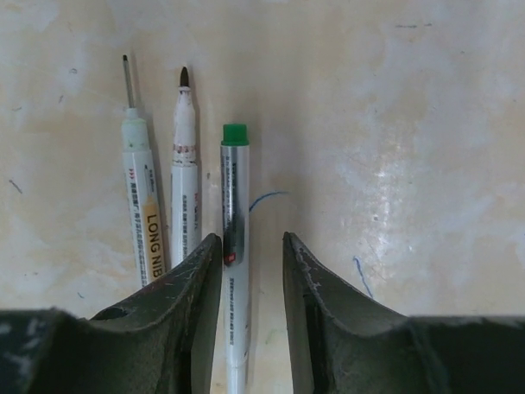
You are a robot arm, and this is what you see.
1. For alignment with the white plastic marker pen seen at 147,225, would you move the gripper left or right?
Left.
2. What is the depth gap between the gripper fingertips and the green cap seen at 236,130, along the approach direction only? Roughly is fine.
3 centimetres.
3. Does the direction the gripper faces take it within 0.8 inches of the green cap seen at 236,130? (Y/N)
N.
